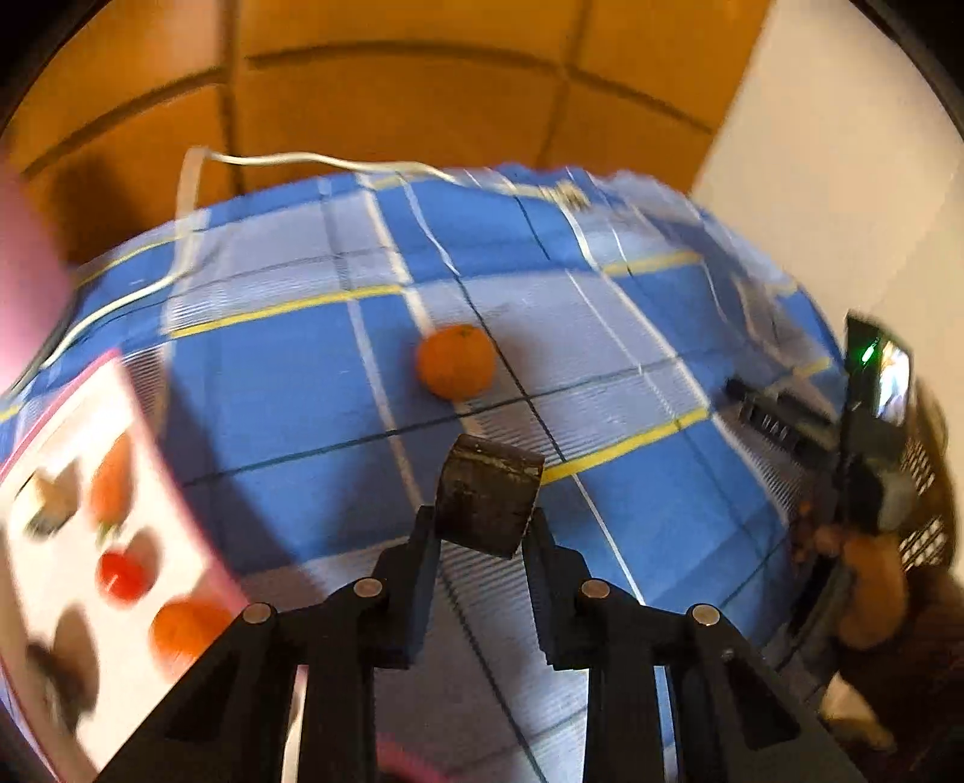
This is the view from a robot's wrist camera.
Pick right or left: which way should the checked blue cloth near column 290, row 386 move to be centred horizontally in this photo?
[1] right
[2] left
=> [1] right
How does the dark block near column 487, row 503 compare with the checked blue cloth near column 290, row 386 in distance from the camera? Pick farther or closer.
[1] closer
[2] farther
=> [1] closer
left or right: which way does the dark block near column 487, row 503 go to reach the checked blue cloth near column 290, row 386?
[1] left
[2] right
=> [1] left
